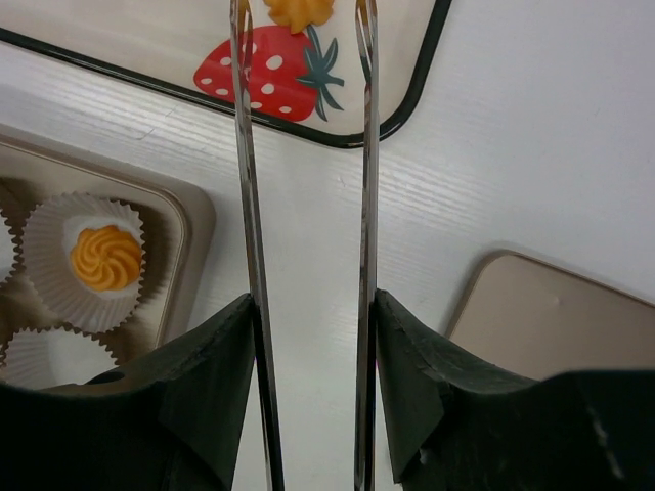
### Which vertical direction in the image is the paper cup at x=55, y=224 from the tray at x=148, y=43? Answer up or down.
down

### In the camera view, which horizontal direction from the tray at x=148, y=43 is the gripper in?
right

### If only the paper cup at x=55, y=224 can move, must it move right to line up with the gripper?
yes

